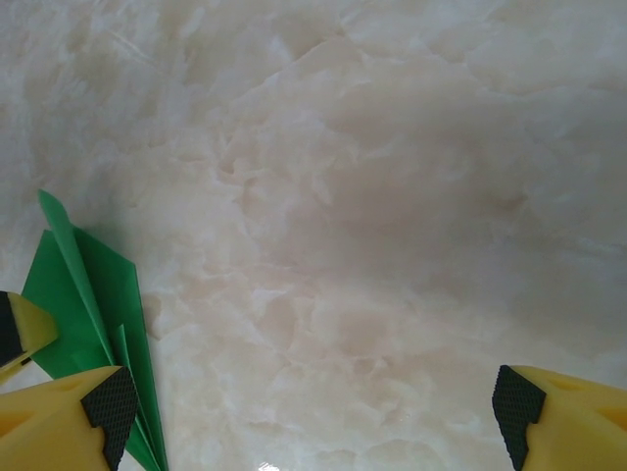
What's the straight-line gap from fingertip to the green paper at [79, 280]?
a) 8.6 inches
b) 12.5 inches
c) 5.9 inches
a)
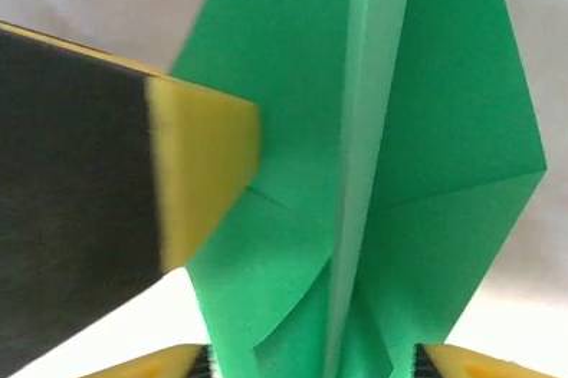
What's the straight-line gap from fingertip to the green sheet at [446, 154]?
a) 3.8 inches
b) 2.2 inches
b)
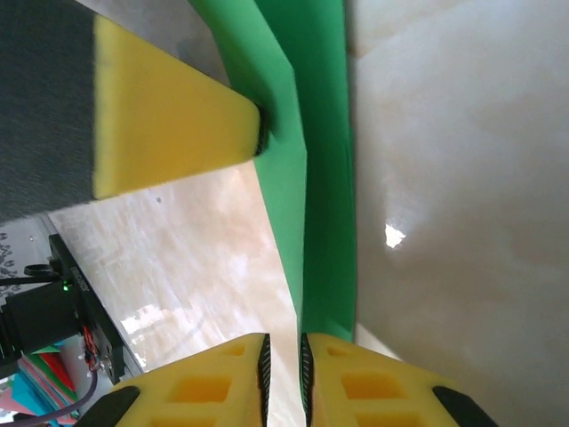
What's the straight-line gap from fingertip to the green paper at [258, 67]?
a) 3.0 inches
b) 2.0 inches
a)
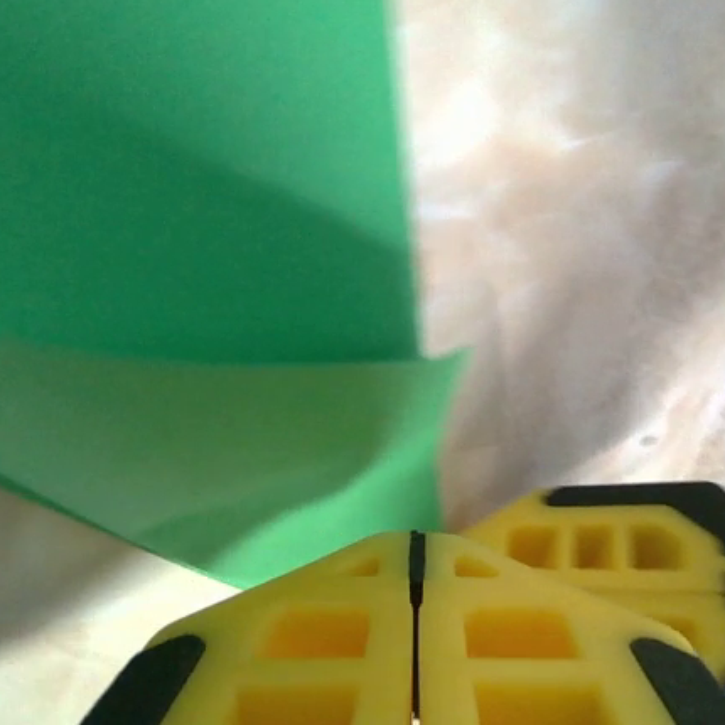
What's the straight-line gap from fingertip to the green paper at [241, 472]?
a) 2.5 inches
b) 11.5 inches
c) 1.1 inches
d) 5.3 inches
c)
